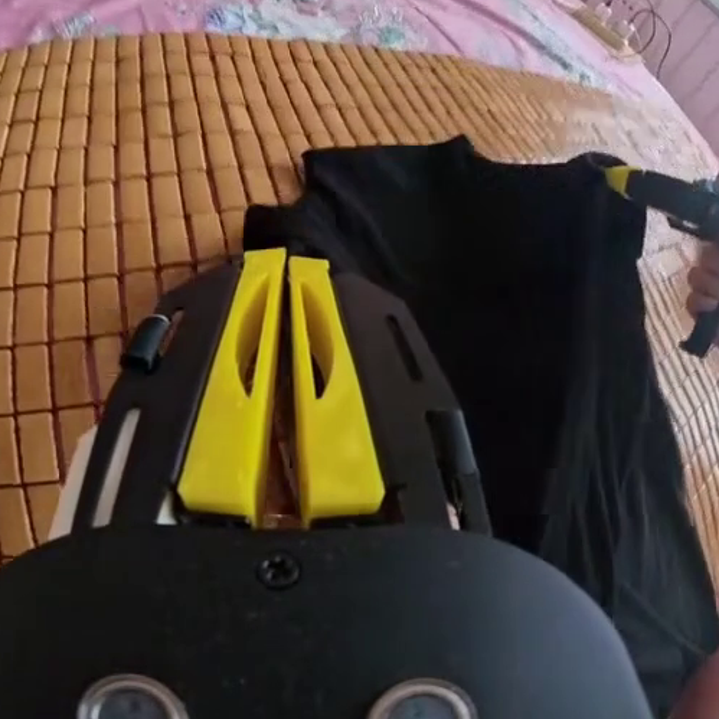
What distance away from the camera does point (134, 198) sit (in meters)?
0.255

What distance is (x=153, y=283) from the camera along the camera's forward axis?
24.5 centimetres

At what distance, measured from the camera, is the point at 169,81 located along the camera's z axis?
0.962 ft

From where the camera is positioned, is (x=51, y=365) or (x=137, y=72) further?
(x=137, y=72)

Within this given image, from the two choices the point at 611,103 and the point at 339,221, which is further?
the point at 611,103

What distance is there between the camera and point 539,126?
510 mm

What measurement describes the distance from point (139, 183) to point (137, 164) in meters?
0.020

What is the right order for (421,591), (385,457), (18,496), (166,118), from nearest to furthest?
(421,591) < (385,457) < (18,496) < (166,118)

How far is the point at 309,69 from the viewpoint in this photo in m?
0.373

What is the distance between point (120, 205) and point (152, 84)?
0.150m

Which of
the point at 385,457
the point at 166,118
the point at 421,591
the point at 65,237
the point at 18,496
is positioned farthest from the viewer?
the point at 166,118

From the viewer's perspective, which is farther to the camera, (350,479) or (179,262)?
(179,262)

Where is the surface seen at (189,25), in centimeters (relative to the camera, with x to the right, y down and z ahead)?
(-18.8, -37.5, 32.7)

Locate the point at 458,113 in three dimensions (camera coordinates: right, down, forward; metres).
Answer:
(0.136, -0.297, 0.439)

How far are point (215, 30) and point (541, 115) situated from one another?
492 mm

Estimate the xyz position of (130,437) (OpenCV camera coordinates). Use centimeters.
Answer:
(-4.1, 1.6, 6.8)

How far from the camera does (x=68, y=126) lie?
24.4 centimetres

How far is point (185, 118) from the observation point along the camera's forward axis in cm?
28.8

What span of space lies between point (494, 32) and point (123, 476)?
0.887m

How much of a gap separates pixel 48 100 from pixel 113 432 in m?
0.375

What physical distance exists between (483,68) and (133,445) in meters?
0.686

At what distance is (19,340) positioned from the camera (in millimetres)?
200

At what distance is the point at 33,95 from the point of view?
0.235m
